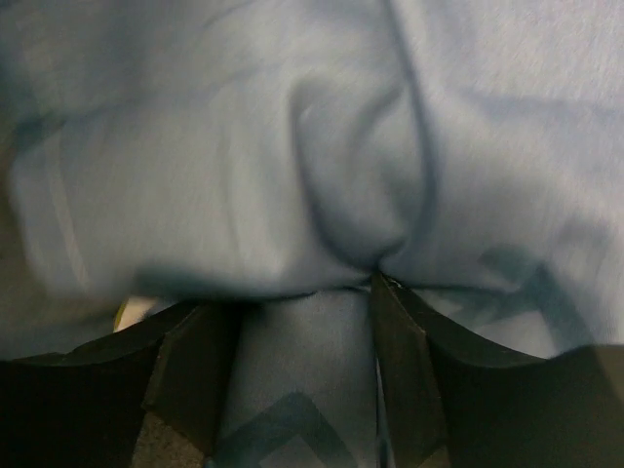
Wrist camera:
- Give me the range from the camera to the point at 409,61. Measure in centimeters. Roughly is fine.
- 11 centimeters.
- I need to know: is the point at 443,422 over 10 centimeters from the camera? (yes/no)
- No.
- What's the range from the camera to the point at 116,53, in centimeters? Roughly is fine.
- 12 centimeters.
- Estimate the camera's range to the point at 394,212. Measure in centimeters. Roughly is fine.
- 12 centimeters.
